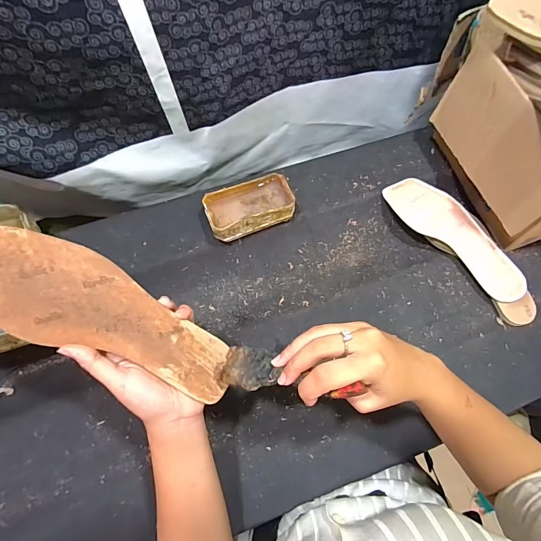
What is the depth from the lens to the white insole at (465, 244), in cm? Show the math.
Opposite edges: (395, 183), (526, 294)
Actual size across the line of sight ≈ 26.6 cm
Apparent size = sqrt((526 - 395)^2 + (294 - 183)^2) = 172 px
Focal length ≈ 350 px
Distance from the camera = focal length * actual size / apparent size = 350 * 26.6 / 172 = 54.1 cm
